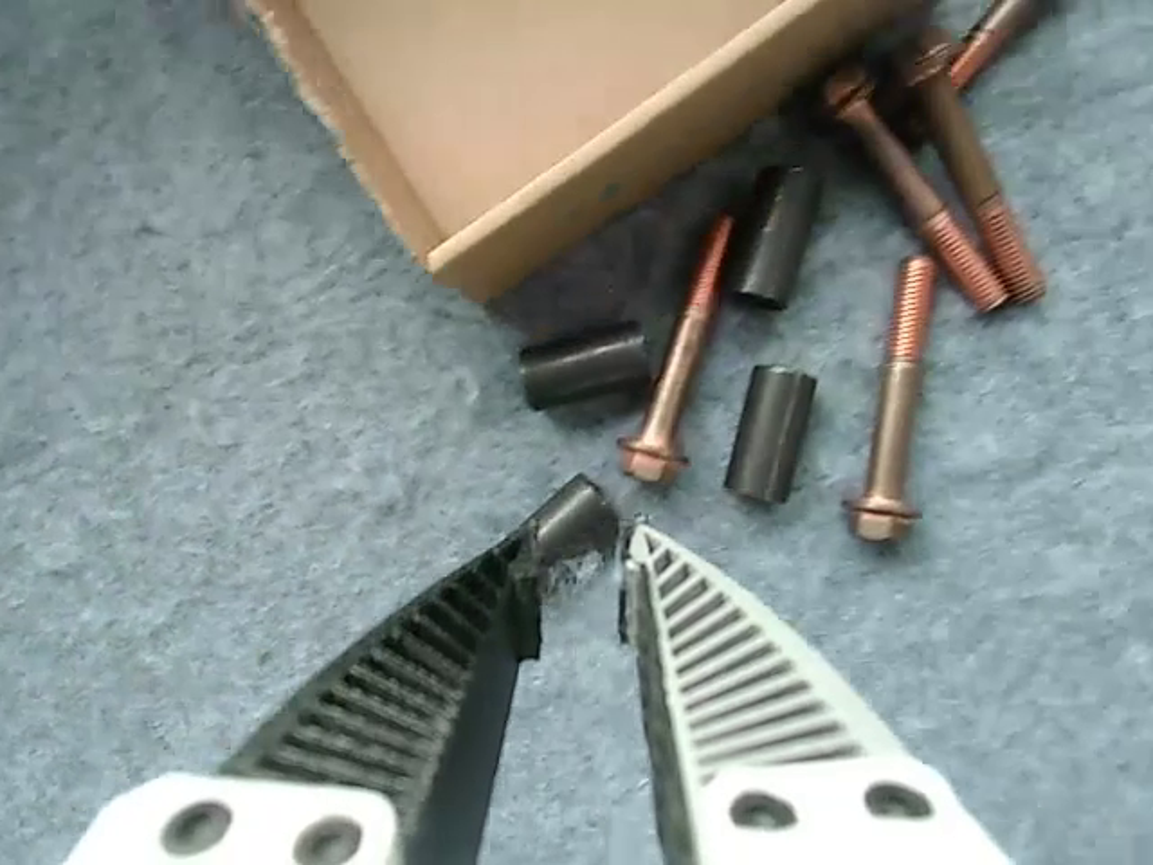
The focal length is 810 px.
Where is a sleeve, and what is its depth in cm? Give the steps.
Position in the image: (586, 364)
Edges: (522, 378), (647, 353)
Apparent span = √((647 − 522)² + (378 − 353)²) = 127 px
Real span ≈ 3.4 cm
Depth = focal length × real span / apparent span = 810 × 3.4 / 127 = 21.7 cm
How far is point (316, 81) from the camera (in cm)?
20.0
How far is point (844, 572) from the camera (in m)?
0.224
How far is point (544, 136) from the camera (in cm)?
23.3
